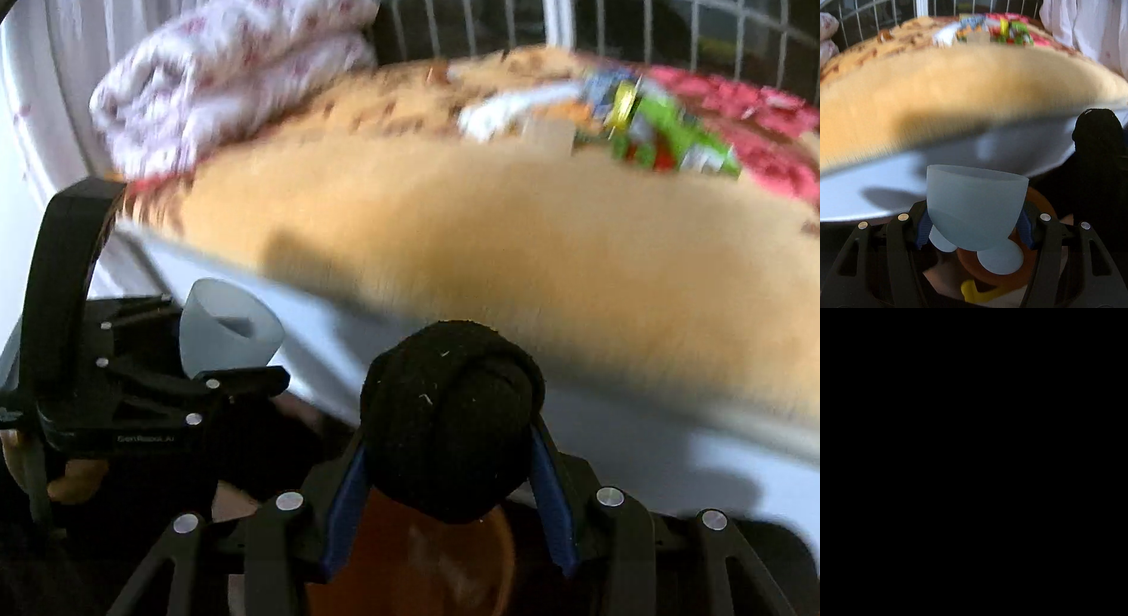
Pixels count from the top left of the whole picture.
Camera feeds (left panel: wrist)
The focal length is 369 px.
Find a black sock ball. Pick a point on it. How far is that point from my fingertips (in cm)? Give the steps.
Where the fingertips would meet: pixel (453, 442), depth ≈ 12.9 cm
Black sock ball: pixel (454, 416), depth ≈ 10.2 cm
Ahead = object depth − fingertip depth = 10.2 − 12.9 = -2.7 cm
Right of the fingertips ≈ 0.0 cm
Down from the fingertips ≈ -1.5 cm
Straight-line distance = √(ahead² + right² + down²) = √((-2.7)² + 0.0² + (-1.5)²) = 3.1 cm
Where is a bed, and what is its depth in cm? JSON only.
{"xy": [567, 260], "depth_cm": 16.6}
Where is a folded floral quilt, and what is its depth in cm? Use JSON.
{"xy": [233, 63], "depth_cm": 39.4}
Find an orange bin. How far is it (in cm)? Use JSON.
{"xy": [412, 601], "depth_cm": 41.9}
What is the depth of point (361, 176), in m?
0.25
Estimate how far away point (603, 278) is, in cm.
15.7
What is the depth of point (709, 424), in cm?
15.4
